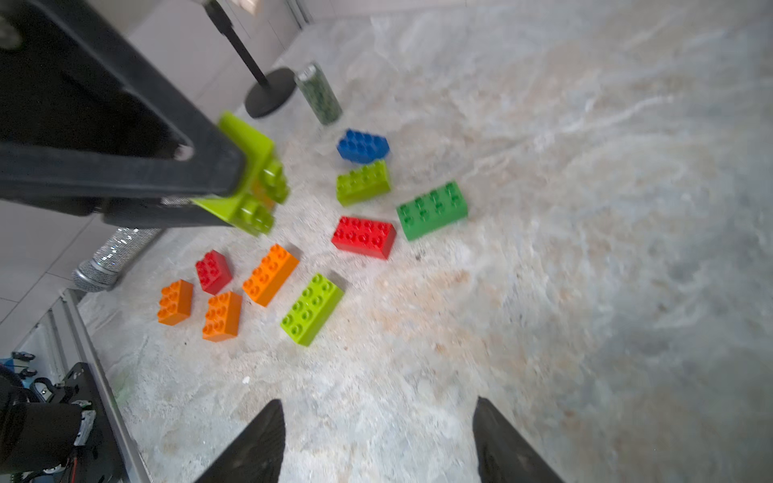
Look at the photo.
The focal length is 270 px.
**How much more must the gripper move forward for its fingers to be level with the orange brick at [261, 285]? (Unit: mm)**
Approx. 204 millimetres

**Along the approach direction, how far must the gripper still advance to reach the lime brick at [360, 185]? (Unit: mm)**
Approx. 267 millimetres

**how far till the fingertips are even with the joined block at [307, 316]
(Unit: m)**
Approx. 0.154 metres

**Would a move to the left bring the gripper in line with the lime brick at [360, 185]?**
Yep

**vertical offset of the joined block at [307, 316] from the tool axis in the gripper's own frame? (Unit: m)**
Down: 0.085 metres

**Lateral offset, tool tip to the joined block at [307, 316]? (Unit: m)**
Left: 0.071 metres

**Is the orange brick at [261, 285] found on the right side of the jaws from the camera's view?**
Nope

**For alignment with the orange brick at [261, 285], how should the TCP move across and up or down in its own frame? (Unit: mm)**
Left: 136 millimetres / down: 85 millimetres

